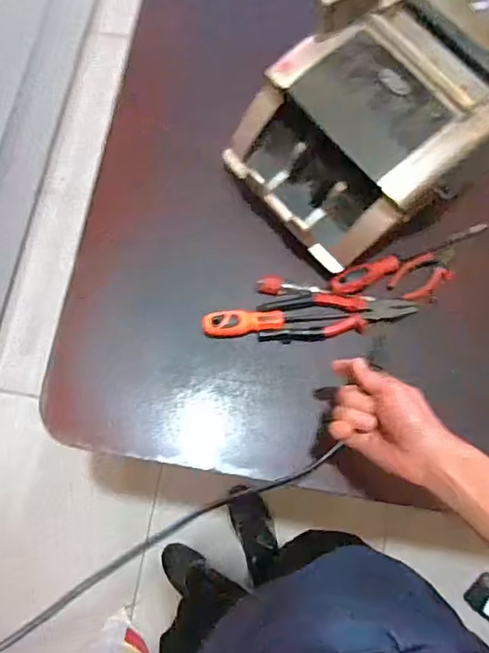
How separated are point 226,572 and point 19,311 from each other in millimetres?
849

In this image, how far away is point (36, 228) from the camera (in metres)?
1.449

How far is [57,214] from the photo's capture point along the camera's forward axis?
4.929 ft

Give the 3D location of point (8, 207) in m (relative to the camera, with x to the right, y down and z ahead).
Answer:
(-0.614, -0.310, 1.373)

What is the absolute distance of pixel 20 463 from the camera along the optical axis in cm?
140.4

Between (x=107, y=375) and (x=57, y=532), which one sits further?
(x=57, y=532)

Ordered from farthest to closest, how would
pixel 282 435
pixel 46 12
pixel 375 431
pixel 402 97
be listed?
pixel 46 12 > pixel 282 435 > pixel 402 97 > pixel 375 431

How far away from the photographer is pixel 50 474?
4.648ft

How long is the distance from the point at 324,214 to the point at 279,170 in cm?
8.4

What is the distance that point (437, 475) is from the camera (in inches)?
20.23

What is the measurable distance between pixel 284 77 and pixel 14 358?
1086 mm

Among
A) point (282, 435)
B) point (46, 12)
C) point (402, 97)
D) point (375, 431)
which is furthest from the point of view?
point (46, 12)

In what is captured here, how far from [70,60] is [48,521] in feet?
4.254

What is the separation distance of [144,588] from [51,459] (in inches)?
15.92

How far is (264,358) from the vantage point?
730 mm

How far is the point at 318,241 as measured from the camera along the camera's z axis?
0.744 meters

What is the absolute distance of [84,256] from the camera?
0.720m

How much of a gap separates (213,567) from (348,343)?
831mm

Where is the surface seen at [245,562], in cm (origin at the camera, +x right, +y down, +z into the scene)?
(0.1, 56.4, 131.4)

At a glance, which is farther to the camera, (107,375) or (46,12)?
(46,12)

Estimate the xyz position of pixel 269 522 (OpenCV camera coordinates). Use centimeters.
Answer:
(5.9, 47.7, 133.9)

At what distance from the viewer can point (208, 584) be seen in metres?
1.308
